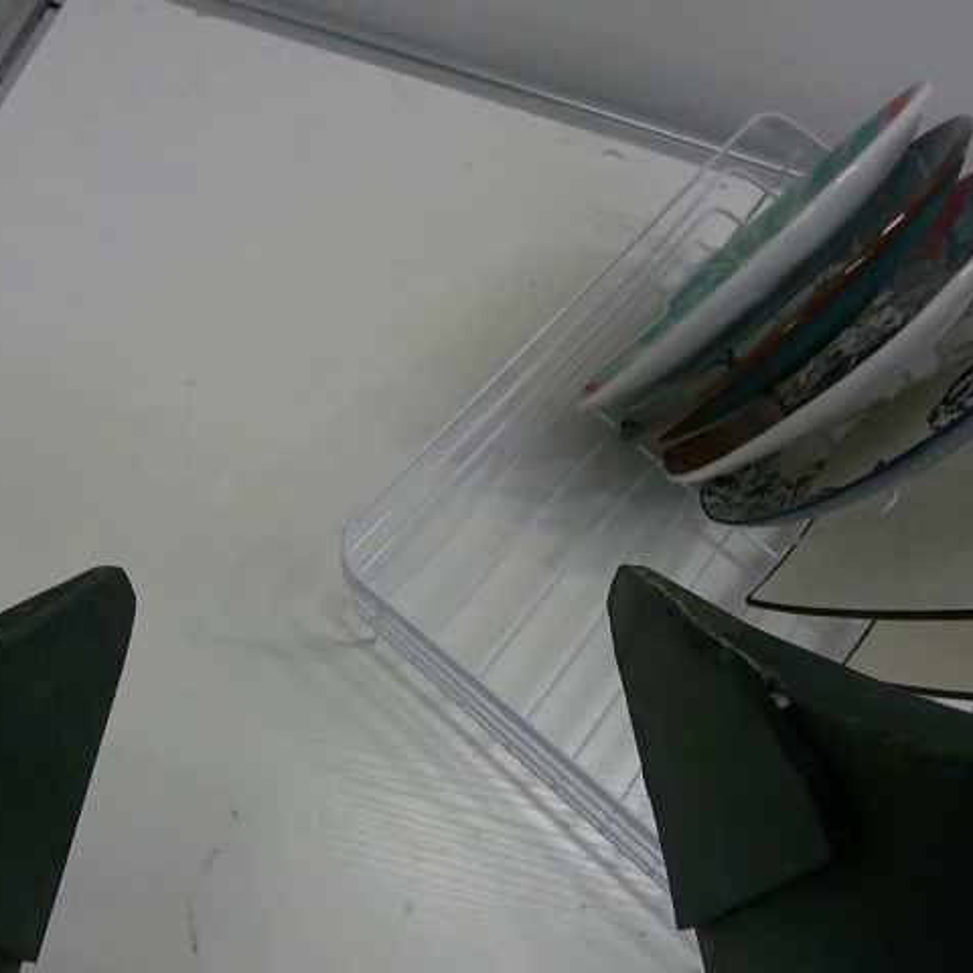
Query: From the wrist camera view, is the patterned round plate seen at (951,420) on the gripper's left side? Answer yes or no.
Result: no
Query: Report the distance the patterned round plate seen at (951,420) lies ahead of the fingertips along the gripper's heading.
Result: ~11.8 cm
